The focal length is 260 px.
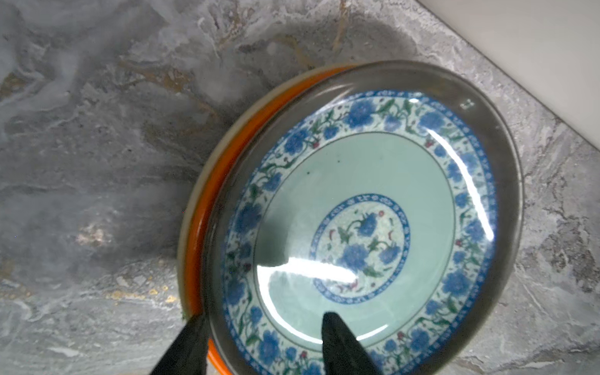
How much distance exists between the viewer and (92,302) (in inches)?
4.11

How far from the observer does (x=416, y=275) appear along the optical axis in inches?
5.65

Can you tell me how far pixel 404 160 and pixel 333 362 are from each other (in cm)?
8.2

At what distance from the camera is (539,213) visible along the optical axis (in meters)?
0.227

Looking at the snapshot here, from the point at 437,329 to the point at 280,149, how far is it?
12.6 cm

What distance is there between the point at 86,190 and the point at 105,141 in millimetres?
21

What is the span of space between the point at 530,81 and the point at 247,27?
15.7cm

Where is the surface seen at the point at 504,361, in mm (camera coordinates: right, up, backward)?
(182, -147, -264)

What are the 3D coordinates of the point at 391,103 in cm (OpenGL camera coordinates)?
(3.5, 3.1, -10.6)

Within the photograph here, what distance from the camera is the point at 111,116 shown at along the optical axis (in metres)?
0.092

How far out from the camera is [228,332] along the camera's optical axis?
0.315ft

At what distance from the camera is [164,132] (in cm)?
10.1

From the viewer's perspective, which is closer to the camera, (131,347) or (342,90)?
(342,90)

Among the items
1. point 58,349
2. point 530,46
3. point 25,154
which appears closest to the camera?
point 25,154

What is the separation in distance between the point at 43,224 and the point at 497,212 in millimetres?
205

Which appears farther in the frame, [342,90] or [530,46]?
[530,46]

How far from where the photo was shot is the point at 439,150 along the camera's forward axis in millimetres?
126

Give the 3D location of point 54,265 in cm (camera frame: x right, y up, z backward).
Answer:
(-10.1, -3.0, -9.5)

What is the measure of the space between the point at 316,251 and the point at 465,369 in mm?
212

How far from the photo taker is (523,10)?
11.7 centimetres

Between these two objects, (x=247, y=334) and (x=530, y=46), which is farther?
(x=530, y=46)

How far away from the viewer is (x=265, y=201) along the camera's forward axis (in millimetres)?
102

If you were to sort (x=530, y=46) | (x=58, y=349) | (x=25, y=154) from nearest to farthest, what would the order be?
1. (x=25, y=154)
2. (x=58, y=349)
3. (x=530, y=46)
